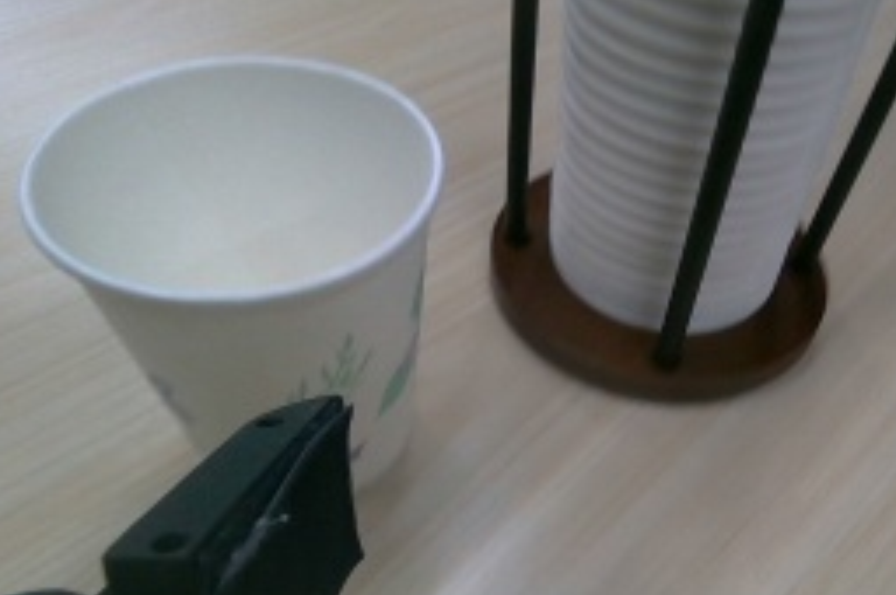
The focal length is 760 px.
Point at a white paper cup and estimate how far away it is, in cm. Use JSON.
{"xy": [232, 187], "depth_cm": 17.0}
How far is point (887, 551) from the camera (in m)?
0.196
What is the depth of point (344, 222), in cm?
17.9
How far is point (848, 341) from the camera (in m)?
0.244
